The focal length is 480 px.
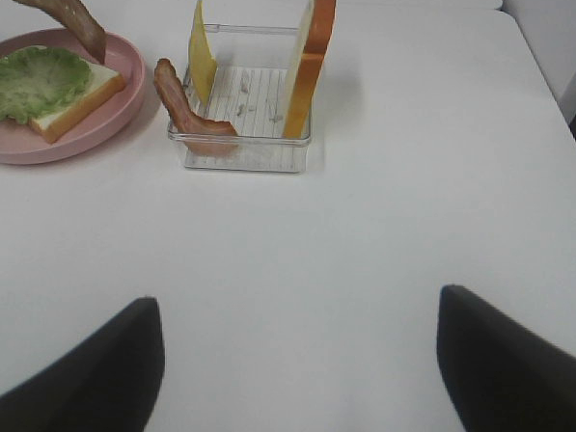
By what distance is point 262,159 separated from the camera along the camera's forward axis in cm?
46.2

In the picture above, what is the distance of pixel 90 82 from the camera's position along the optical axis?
51.5 cm

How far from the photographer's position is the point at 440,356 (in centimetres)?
12.0

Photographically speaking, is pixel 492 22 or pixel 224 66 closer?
pixel 224 66

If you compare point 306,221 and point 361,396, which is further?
point 306,221

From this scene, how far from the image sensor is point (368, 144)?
0.501 meters

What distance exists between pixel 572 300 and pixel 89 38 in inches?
18.94

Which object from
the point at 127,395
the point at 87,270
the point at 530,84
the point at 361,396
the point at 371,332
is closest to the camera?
the point at 127,395

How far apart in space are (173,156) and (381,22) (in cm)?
34.8

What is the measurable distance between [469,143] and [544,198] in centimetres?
9.1

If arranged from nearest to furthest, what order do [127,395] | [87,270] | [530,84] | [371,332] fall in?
[127,395], [371,332], [87,270], [530,84]

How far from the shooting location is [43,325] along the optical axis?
1.232ft

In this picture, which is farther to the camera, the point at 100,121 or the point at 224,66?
the point at 224,66

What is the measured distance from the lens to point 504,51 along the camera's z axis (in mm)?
603

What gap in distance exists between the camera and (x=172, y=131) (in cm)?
44.5

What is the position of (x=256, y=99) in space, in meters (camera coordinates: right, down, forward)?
(-0.036, -0.132, 0.544)

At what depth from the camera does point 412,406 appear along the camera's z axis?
34.0cm

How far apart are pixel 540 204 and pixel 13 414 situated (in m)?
0.472

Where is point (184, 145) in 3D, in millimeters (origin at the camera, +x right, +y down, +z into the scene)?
(-97, -67, 455)

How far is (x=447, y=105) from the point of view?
1.768ft

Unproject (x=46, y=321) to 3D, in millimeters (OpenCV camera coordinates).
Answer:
(-184, 80, 377)

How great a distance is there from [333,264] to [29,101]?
347 mm

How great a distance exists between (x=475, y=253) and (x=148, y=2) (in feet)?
1.773
